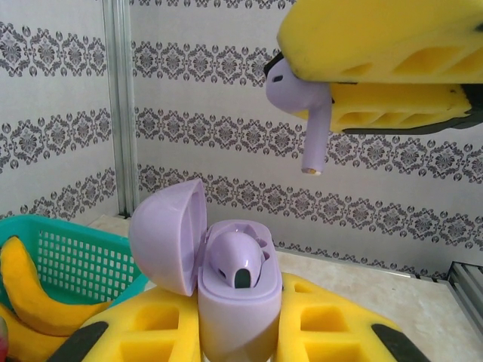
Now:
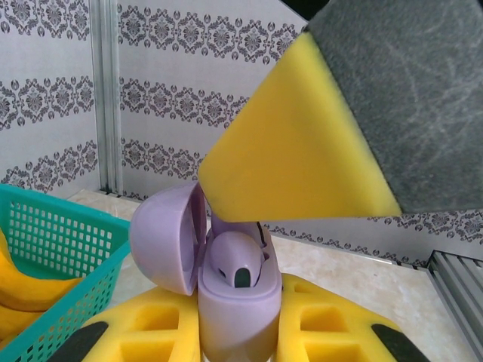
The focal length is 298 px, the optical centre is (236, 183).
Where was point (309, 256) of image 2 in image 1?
[326, 272]
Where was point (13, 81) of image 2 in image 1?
[40, 119]
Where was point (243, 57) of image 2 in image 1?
[251, 82]
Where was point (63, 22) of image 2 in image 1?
[83, 61]
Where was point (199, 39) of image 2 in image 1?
[208, 68]
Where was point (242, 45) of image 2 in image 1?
[249, 71]
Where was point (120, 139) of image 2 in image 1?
[136, 165]
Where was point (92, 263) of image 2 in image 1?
[116, 287]
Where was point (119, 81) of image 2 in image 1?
[134, 110]
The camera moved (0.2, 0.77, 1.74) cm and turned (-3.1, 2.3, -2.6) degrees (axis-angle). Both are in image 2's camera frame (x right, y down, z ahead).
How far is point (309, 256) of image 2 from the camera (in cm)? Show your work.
In image 1: (326, 272)
Lens distortion: small
With the camera's turn undone = (326, 272) rotated by (3.1, -2.3, 2.6) degrees = (308, 257)
Shift in x = 308 - 309 = -1 px, too small to triangulate
Depth ~ 53.1 cm
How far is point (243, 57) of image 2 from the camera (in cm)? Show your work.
In image 1: (251, 82)
Lens distortion: small
With the camera's turn undone = (251, 82) rotated by (3.1, -2.3, 2.6) degrees = (244, 64)
Shift in y = 64 - 57 = 7 px, too small to triangulate
Depth ~ 55.0 cm
